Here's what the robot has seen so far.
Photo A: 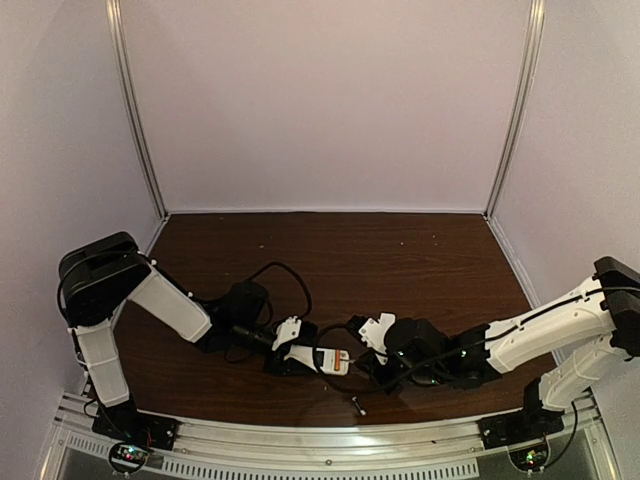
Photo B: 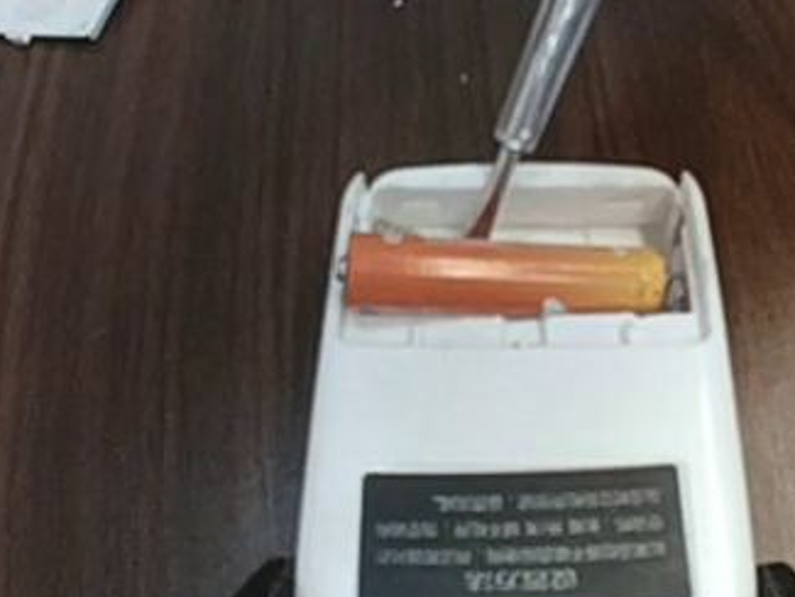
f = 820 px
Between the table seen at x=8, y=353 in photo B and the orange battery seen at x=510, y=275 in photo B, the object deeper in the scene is the table.
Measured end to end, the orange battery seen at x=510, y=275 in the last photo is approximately 43 millimeters.
